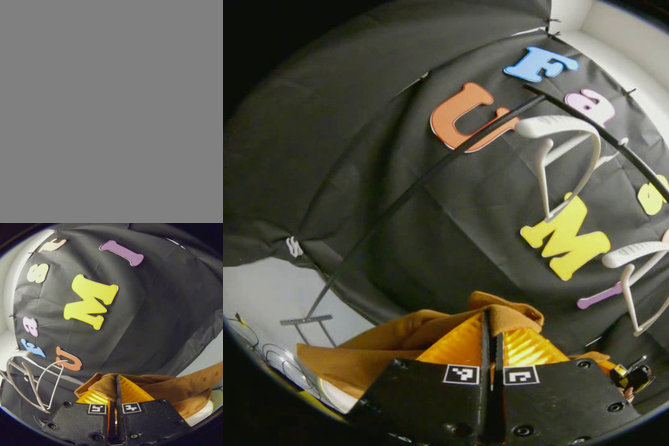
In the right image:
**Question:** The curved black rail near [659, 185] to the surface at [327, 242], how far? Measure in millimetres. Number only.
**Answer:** 1248

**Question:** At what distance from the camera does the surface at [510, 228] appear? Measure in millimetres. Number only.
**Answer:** 635

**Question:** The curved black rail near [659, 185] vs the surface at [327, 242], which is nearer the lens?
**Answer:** curved black rail near [659, 185]

